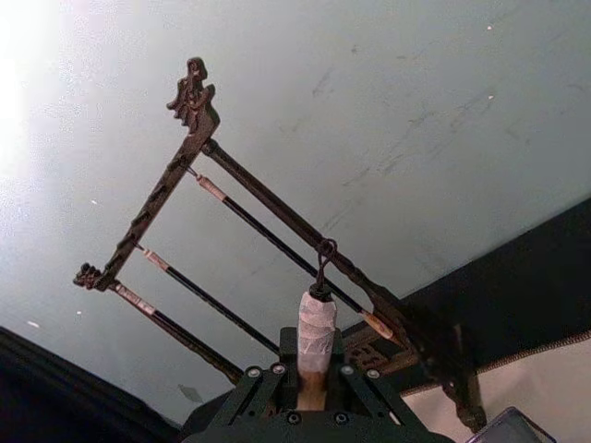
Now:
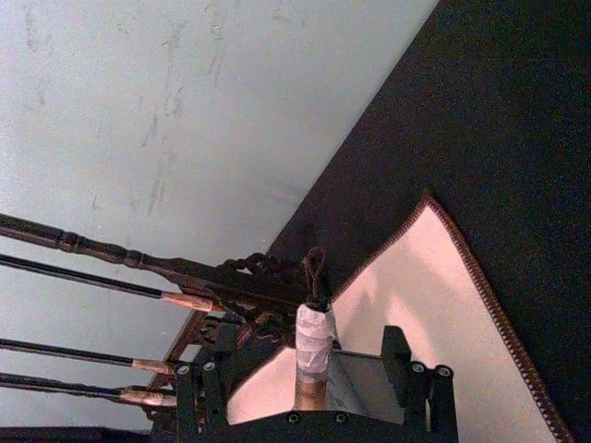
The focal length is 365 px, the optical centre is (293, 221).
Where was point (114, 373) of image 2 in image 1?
[188, 357]
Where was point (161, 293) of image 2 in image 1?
[361, 309]
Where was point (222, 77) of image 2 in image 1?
[438, 157]
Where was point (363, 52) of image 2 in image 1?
[564, 176]
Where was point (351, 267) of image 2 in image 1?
[507, 348]
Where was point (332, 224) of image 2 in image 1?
[485, 305]
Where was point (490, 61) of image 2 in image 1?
out of view
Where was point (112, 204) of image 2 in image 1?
hidden
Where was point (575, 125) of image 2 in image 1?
out of view
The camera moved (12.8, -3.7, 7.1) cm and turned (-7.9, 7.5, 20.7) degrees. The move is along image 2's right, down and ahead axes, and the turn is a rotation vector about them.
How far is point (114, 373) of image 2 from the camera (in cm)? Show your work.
Match in image 1: (188, 357)
Lens distortion: small
With the camera's turn undone = (188, 357) rotated by (7.9, -7.5, -20.7) degrees = (188, 343)
Parallax in x = 188 - 114 = 74 px
Pixels from centre = 188 - 293 = -105 px
Depth = (focal length * move right - pixels from centre * move ahead) / parallax = (365 * 12.8 - (-105) * 7.1) / 74 = (4672 - (-745.5)) / 74 = 5417.5 / 74 = 73.2 cm
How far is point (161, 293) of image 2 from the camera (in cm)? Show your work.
Match in image 1: (361, 309)
Lens distortion: small
With the camera's turn undone = (361, 309) rotated by (7.9, -7.5, -20.7) degrees = (329, 237)
Parallax in x = 329 - 161 = 168 px
Pixels from centre = 329 - 293 = 36 px
Depth = (focal length * move right - pixels from centre * move ahead) / parallax = (365 * 12.8 - 36 * 7.1) / 168 = (4672 - 255.6) / 168 = 4416.4 / 168 = 26.3 cm
